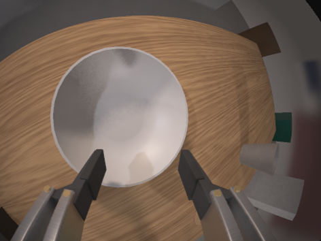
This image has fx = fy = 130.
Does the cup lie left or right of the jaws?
right
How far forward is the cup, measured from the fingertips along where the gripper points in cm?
8.7
